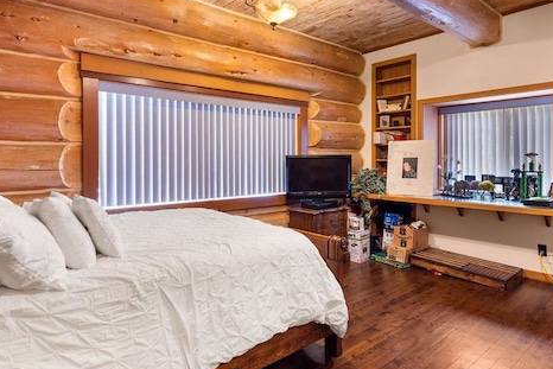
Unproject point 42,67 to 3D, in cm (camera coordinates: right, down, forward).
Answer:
(-174, -88, 255)

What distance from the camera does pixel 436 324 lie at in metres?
2.61

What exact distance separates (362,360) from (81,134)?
263 cm

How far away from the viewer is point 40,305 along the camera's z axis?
4.12 ft

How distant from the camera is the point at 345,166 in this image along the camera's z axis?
4.17 meters

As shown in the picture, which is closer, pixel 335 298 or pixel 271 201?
pixel 335 298

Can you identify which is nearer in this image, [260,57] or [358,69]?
[260,57]

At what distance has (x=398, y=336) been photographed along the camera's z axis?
8.01 feet

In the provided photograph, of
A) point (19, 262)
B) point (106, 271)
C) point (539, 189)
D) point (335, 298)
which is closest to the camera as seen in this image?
point (19, 262)

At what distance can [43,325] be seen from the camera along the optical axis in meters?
1.25

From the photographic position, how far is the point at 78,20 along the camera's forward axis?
2653 millimetres

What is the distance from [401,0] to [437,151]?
252 centimetres

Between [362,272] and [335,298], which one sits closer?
[335,298]

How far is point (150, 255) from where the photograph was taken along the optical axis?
1646 mm

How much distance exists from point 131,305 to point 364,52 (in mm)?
4516

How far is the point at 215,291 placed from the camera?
166cm

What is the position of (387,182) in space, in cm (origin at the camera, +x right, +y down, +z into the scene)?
(140, -4, 434)

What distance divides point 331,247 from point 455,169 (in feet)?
9.62

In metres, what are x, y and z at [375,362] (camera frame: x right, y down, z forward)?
(0.60, 1.07, 2.14)

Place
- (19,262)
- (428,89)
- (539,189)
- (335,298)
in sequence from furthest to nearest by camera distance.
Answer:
(428,89) → (539,189) → (335,298) → (19,262)

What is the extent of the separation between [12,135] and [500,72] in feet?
14.7

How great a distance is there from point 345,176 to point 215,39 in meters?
2.13

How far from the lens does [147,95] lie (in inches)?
124
